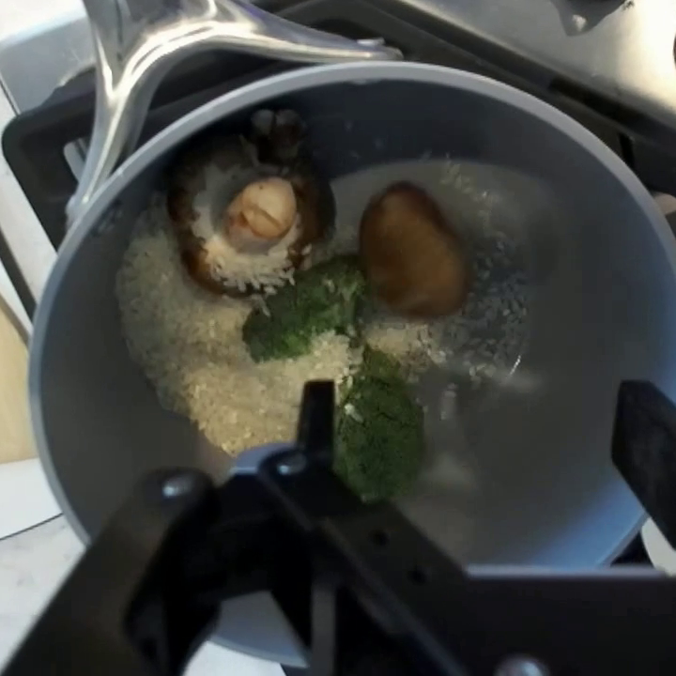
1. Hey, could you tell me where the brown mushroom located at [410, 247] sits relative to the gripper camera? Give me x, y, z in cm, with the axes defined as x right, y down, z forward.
(2.5, -3.7, 27.4)
